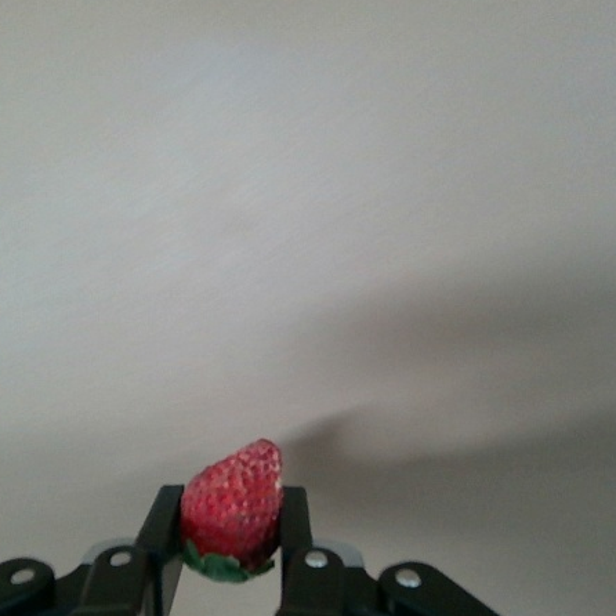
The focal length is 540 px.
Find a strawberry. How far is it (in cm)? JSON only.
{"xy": [231, 502], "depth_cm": 13.7}
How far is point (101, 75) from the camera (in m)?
0.20
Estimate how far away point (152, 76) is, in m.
0.20
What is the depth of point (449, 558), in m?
0.20
